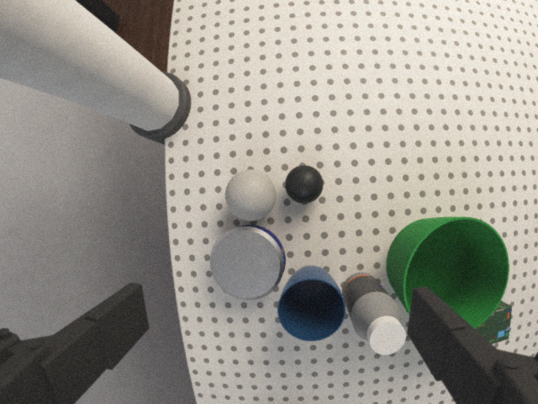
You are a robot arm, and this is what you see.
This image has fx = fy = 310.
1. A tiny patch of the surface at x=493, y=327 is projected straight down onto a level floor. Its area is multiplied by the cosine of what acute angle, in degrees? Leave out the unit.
0
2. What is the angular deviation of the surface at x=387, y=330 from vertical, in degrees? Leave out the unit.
90
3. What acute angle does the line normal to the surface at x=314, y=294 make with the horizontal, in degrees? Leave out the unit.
90
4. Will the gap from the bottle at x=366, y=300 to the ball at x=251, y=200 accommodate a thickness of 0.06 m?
Yes.
